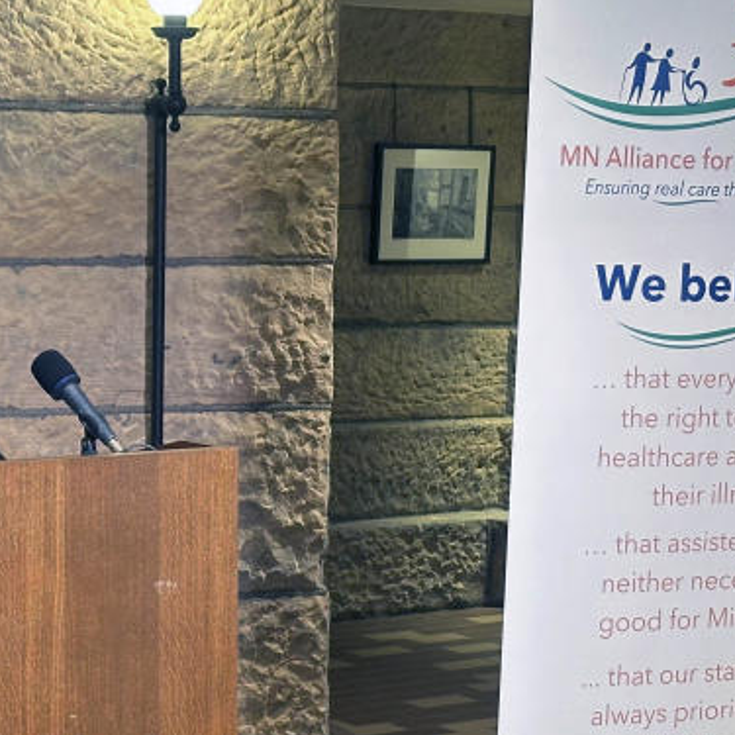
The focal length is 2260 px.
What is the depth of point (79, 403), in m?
3.131
